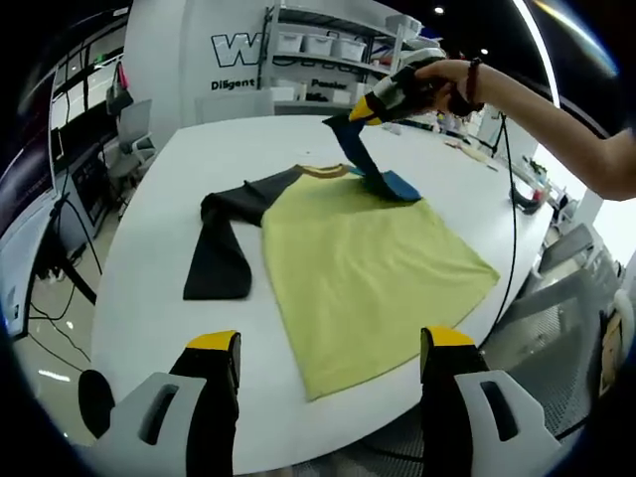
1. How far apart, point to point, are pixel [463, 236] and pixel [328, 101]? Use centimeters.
218.3 centimeters.
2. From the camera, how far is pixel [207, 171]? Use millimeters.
440 millimeters.
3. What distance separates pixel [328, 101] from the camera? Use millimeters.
1957 millimeters.
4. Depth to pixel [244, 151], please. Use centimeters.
54.3 centimeters.
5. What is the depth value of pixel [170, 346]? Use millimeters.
162 millimeters.
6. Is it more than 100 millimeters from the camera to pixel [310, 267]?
Yep.
